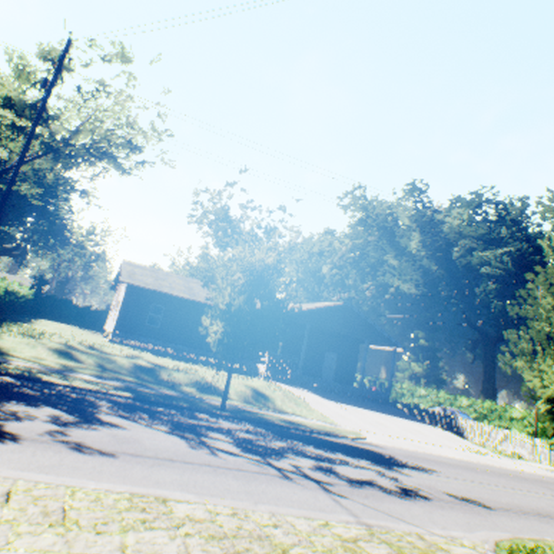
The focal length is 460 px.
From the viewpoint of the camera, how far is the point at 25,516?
5315mm

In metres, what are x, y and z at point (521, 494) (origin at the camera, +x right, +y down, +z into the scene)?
(7.50, 6.54, 15.68)

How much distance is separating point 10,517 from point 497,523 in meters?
9.96

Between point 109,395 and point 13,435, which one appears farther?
point 109,395

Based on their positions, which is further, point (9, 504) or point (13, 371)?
point (13, 371)

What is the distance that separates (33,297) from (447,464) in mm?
42201

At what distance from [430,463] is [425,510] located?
7699 mm

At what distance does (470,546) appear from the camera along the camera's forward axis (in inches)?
343

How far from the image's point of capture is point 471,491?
46.1ft

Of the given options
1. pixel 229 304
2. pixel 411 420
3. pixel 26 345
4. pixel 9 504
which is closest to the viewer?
pixel 9 504

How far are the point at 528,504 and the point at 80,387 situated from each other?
536 inches

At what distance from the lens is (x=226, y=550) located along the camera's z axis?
5846 millimetres

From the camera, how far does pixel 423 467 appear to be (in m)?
16.2

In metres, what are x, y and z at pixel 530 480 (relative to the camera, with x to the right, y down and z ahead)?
(9.79, 7.69, 19.70)

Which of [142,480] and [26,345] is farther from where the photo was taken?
[26,345]

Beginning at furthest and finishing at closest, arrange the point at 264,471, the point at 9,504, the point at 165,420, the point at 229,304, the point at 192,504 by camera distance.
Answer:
1. the point at 229,304
2. the point at 165,420
3. the point at 264,471
4. the point at 192,504
5. the point at 9,504

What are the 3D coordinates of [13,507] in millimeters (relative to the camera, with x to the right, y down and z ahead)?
(-2978, 2539, 5474)

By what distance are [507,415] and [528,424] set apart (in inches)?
94.1

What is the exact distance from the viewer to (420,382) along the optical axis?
79164mm

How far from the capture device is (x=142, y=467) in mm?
8411

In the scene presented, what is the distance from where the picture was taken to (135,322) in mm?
33824

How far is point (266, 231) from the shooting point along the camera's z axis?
61.8 meters

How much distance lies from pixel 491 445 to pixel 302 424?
57.9 ft
